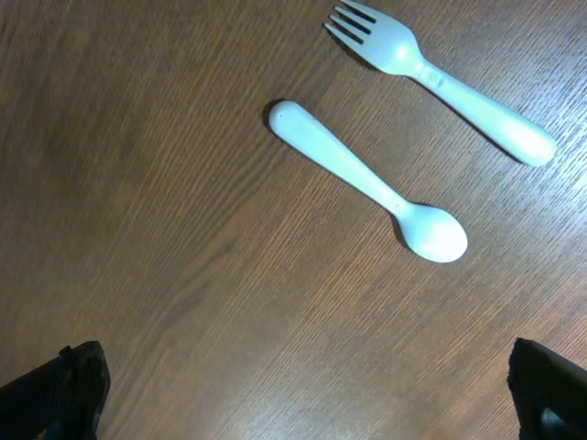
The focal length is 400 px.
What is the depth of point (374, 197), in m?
0.256
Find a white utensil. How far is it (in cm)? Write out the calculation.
Position in the image: (433, 232)
Opposite edges: (269, 115), (461, 254)
Size in the image = √((461 − 269)² + (254 − 115)²) = 237 px
True size ≈ 15.6 cm
Depth = focal length × true size / size in the image = 400 × 15.6 / 237 = 26.3 cm
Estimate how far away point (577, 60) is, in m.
0.230
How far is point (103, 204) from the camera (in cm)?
26.4
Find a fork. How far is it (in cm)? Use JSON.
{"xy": [382, 40], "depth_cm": 21.7}
